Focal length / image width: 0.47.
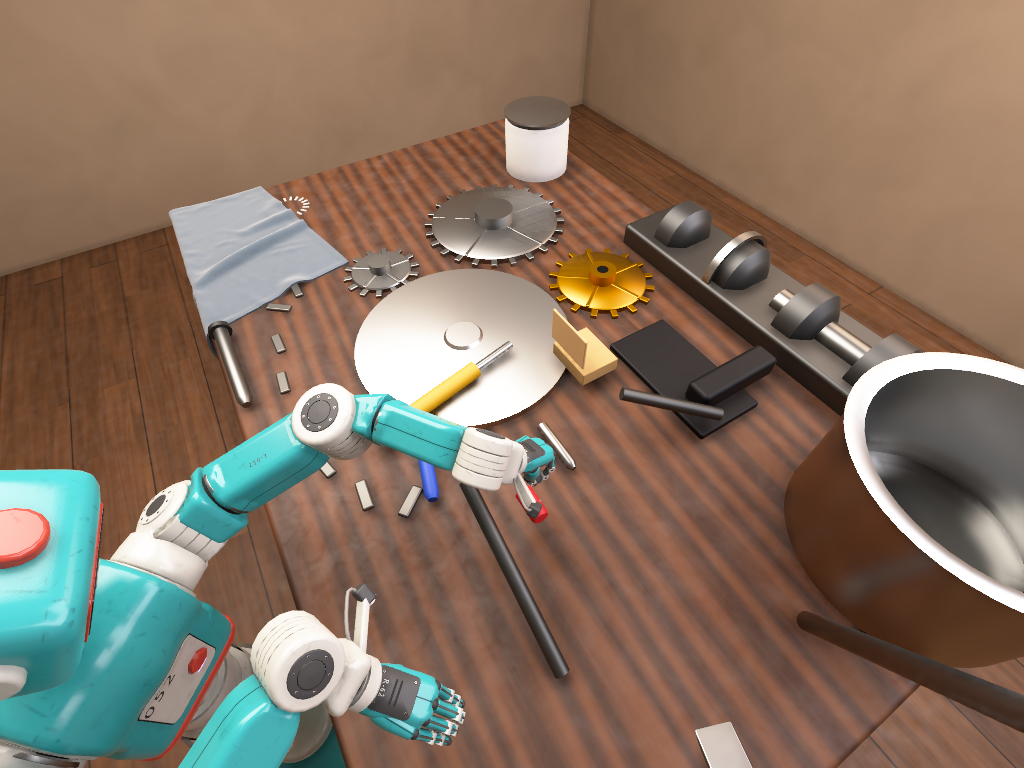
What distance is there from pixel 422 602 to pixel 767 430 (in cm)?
64.7

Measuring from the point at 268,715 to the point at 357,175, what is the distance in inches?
55.91

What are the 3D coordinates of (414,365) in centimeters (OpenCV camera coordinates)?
(-19.0, -3.6, 98.4)

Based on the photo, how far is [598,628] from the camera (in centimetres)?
69.8

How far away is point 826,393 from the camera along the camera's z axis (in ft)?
3.00

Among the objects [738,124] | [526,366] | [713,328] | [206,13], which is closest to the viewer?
[526,366]

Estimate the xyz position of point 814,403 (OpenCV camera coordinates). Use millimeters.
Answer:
(556, 36, 928)

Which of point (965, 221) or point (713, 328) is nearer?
point (713, 328)

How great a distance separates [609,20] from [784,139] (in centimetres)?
138.0

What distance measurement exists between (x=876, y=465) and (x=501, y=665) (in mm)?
676

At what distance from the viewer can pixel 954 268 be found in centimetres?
201.3

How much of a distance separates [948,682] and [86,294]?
3128mm

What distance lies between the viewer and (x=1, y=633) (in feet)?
1.10

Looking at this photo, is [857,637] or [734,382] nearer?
[857,637]

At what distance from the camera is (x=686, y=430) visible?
89.7cm

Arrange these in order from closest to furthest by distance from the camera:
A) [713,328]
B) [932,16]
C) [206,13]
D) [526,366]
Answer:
[526,366], [713,328], [932,16], [206,13]

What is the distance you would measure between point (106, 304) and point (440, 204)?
76.18 inches

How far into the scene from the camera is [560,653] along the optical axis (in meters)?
0.66

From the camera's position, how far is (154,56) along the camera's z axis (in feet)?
7.29

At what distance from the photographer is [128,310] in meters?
2.29

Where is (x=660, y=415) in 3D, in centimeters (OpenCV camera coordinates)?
(27.0, 5.7, 91.9)

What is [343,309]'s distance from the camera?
3.657 feet

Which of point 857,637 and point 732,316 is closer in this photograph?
point 857,637
